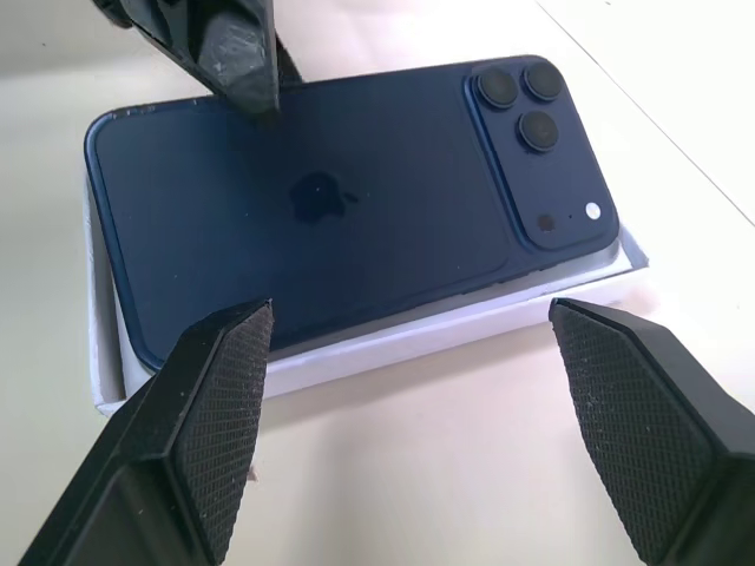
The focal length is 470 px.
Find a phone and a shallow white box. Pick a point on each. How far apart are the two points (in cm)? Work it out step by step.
Phone: at (476, 197), depth ≈ 15.5 cm
Shallow white box: at (602, 277), depth ≈ 17.5 cm
Gap across the image ≈ 5.9 cm
Depth gap = 17.5 − 15.5 = 2.0 cm
Distance = √(gap across the image² + depth gap²) = √(5.9² + 2.0²) = 6.2 cm
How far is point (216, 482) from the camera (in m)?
0.067
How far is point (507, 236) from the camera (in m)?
0.156
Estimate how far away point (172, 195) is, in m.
0.129
